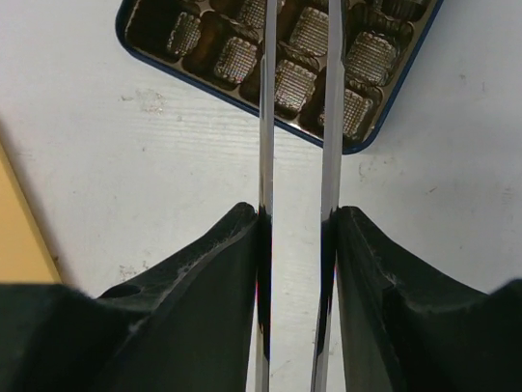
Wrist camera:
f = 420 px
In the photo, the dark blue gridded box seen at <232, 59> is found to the left of the gripper.
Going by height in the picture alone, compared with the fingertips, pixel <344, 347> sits lower.
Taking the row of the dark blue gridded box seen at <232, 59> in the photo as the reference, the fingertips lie below it.
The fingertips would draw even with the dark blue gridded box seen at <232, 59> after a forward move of 18 cm.
